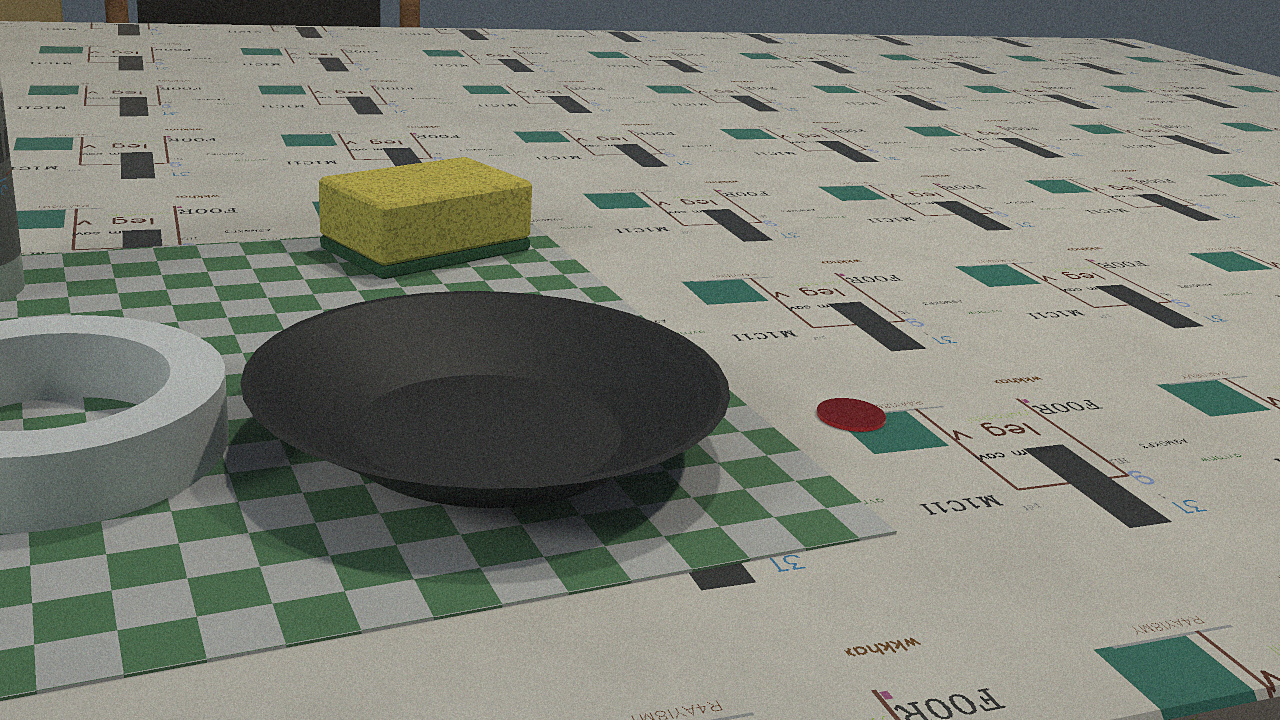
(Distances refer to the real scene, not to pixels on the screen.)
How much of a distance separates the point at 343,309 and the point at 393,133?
38.8cm

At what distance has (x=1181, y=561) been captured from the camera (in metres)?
0.41

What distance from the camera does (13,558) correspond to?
35.9 centimetres

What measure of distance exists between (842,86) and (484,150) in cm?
41.2

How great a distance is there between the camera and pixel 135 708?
1.004ft

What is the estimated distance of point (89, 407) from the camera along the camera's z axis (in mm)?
447

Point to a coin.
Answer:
[851,414]

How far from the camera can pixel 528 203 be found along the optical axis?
62.9 centimetres

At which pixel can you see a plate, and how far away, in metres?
[485,394], 0.470 metres

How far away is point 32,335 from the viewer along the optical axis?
0.44 metres

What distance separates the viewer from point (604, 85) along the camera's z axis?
1.04 meters

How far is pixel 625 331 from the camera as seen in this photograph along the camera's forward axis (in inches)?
19.37

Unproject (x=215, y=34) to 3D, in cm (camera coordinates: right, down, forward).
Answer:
(-36.8, -28.2, 113.0)

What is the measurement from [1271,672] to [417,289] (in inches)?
14.53

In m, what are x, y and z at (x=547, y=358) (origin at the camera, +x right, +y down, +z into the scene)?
(-0.035, -0.001, 0.492)

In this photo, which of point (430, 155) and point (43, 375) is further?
point (430, 155)

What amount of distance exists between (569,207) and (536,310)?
22.1 centimetres

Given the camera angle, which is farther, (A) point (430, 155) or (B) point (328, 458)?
(A) point (430, 155)

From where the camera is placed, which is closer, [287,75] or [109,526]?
[109,526]
